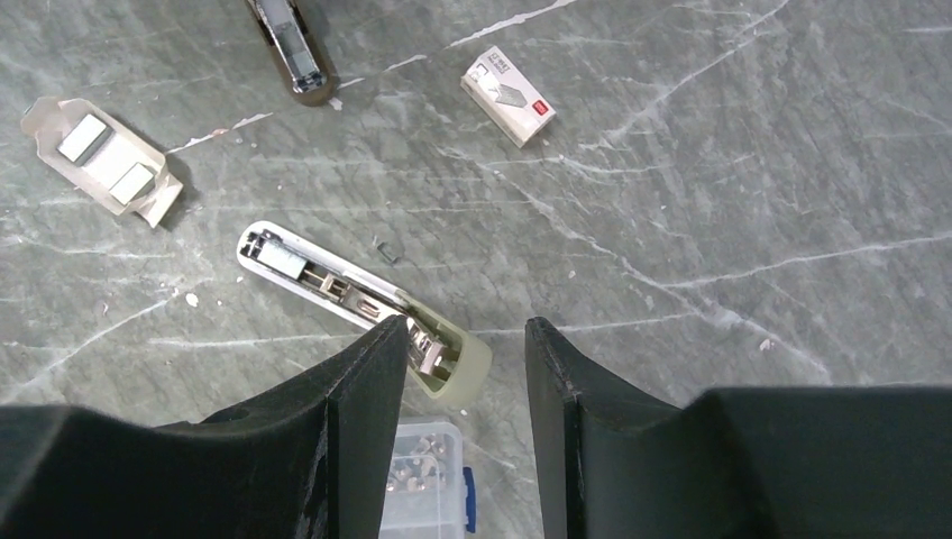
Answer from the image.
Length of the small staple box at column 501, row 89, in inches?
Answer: The longest visible dimension of the small staple box at column 501, row 89 is 2.1 inches.
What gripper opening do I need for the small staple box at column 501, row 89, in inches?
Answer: The width of the small staple box at column 501, row 89 is 1.2 inches.
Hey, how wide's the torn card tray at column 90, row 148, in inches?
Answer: The estimated width of the torn card tray at column 90, row 148 is 1.6 inches.
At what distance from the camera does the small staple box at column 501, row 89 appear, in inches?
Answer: The z-distance from the camera to the small staple box at column 501, row 89 is 11.2 inches.
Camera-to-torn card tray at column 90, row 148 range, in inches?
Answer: In camera coordinates, the torn card tray at column 90, row 148 has a depth of 10.7 inches.
